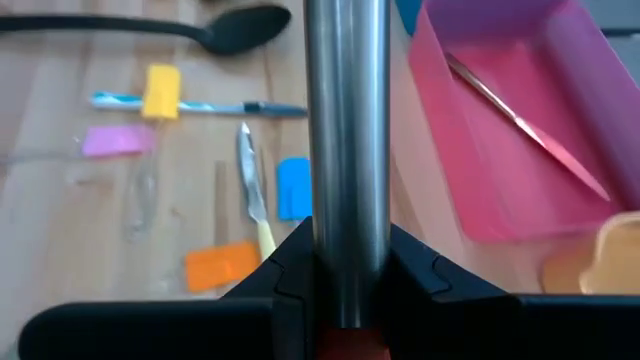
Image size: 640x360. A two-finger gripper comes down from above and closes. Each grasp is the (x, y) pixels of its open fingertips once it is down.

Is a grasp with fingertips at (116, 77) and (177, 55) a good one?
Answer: No

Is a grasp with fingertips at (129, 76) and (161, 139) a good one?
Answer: No

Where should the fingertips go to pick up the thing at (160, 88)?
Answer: [[131, 115], [195, 92]]

